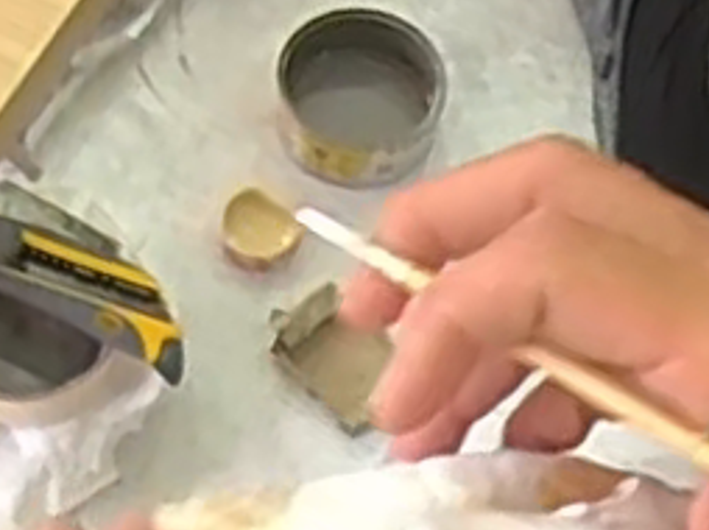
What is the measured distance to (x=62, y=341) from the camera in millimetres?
709

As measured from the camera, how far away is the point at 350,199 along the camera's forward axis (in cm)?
81.6

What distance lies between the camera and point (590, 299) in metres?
0.278

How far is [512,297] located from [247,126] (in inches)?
22.12

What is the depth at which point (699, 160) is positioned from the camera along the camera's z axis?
761mm

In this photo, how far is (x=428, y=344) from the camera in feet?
0.941

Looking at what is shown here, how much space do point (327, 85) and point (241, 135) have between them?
54 millimetres

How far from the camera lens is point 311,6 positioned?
34.00 inches

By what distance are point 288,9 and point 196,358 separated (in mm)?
211

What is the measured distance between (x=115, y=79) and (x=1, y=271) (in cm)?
18.7

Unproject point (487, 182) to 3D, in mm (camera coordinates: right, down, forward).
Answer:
(26, -16, 308)

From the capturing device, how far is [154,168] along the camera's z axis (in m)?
0.817

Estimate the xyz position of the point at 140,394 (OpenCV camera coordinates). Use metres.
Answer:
(-0.095, 0.057, 0.698)

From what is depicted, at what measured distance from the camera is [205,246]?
2.610ft

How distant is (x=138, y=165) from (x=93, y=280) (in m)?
0.146

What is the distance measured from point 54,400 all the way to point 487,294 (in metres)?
0.435

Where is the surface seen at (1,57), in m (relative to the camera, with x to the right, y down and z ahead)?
(-0.095, -0.056, 0.415)

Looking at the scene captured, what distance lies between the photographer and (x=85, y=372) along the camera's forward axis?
0.693 metres
